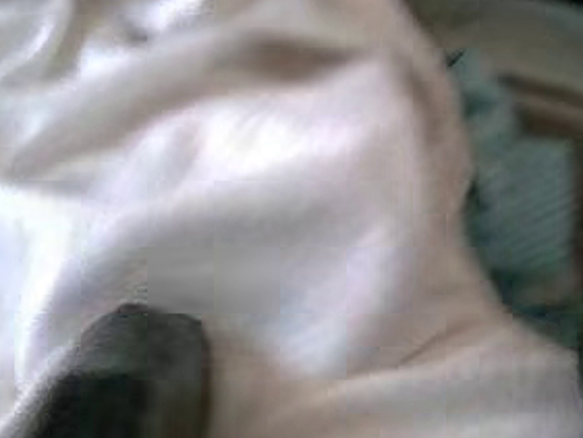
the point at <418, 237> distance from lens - 108mm
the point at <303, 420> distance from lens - 96mm
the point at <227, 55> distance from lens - 132mm
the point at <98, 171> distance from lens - 120mm
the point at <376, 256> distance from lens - 106mm
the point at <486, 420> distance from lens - 96mm
